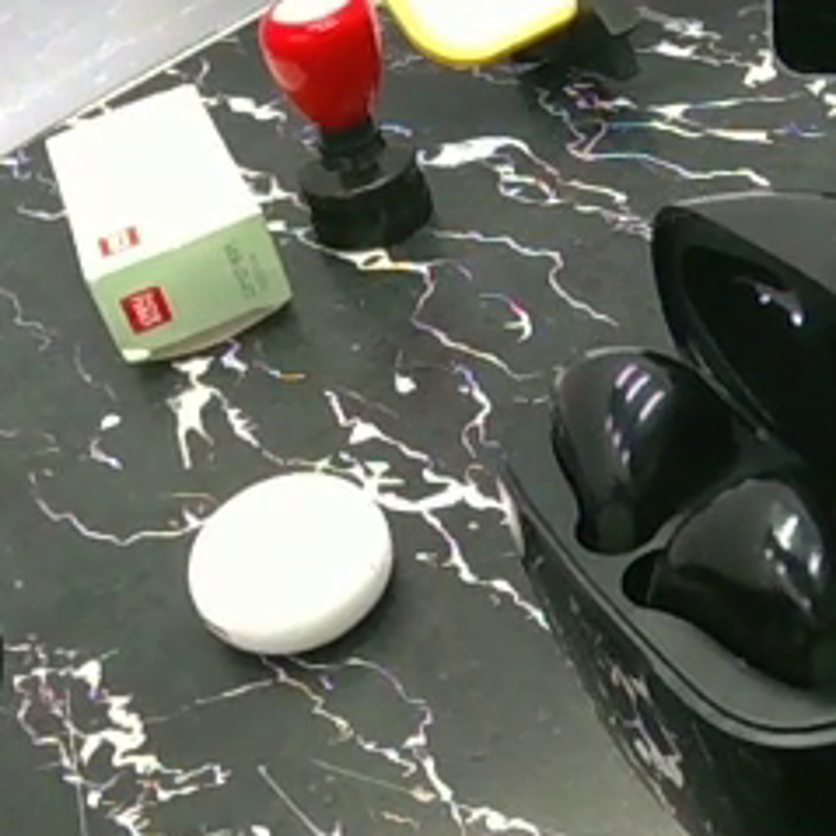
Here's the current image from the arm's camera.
the white-green box at (169, 225) ↔ the white round puck at (292, 557) distance - 0.131 meters
